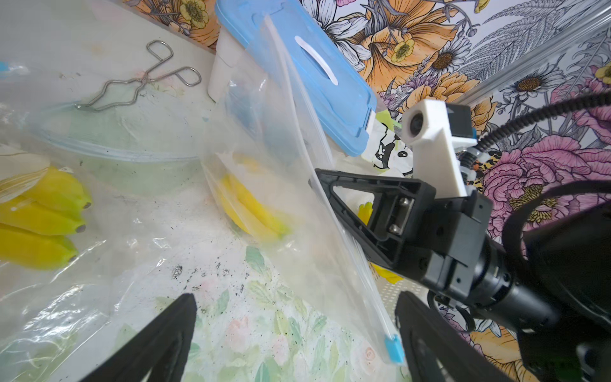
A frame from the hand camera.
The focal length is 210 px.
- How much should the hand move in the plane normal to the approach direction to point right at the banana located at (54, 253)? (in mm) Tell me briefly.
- You'd move 233 millimeters left and 59 millimeters down.
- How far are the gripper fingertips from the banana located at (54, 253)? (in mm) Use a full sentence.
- The gap between the jaw tips and the banana located at (54, 253) is about 257 millimeters.
